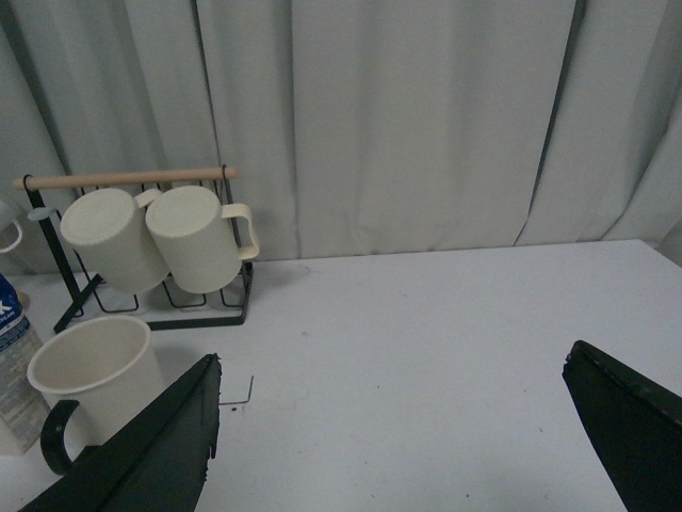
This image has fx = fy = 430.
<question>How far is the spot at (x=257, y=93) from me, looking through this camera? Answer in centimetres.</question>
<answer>49.1 centimeters</answer>
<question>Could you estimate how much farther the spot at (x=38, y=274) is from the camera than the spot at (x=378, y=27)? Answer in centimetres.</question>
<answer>17.2 centimeters</answer>
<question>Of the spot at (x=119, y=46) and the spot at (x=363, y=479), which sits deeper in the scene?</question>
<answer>the spot at (x=119, y=46)</answer>
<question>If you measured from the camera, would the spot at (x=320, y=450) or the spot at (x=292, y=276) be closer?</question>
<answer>the spot at (x=320, y=450)</answer>
